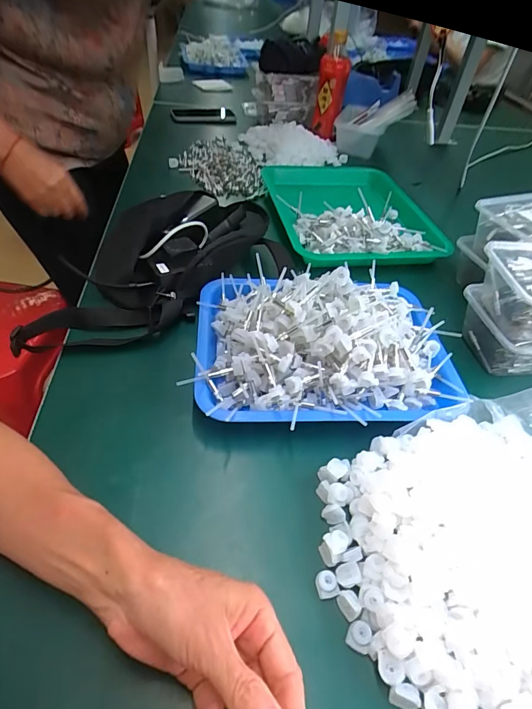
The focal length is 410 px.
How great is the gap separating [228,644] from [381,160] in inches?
41.28

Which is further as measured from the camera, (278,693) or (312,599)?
(312,599)

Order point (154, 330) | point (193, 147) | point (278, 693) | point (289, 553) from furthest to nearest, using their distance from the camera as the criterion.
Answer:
point (193, 147) → point (154, 330) → point (289, 553) → point (278, 693)

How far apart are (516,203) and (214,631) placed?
640 millimetres

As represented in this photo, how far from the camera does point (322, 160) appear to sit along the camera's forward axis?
2.991ft

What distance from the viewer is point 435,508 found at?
332 mm

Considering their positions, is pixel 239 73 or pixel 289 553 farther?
pixel 239 73

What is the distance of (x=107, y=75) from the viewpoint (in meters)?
0.657

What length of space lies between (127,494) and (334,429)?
0.204 meters

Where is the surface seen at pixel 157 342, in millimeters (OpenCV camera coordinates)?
(-127, -14, 473)

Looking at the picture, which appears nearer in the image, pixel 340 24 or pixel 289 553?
pixel 289 553

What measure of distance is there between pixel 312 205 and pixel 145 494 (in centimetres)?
67.2

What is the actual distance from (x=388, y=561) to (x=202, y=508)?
156 millimetres

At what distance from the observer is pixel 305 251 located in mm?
610

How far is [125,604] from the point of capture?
230mm

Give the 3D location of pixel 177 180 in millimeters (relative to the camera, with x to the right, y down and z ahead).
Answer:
(-179, -353, 819)

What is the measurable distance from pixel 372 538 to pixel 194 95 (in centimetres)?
138.4

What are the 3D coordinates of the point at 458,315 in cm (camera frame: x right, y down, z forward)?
(28.3, -5.7, 59.7)

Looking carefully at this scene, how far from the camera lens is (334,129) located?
3.152 ft

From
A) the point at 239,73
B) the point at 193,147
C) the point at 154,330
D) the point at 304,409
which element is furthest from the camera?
the point at 239,73

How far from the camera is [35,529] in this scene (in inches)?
10.50

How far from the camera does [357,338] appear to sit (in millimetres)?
402

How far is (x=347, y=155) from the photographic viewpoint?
0.943 metres
